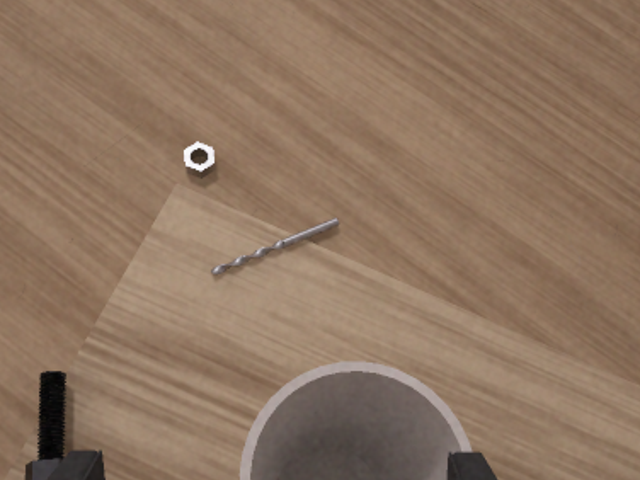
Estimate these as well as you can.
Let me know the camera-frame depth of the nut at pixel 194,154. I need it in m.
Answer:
0.323 m
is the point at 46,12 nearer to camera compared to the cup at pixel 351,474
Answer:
no
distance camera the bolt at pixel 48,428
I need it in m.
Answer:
0.255 m
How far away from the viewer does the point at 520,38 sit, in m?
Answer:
0.376 m
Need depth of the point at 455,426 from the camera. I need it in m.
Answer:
0.204 m
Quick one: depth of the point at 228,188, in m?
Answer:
0.321 m
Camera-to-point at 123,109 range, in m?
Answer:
0.332 m
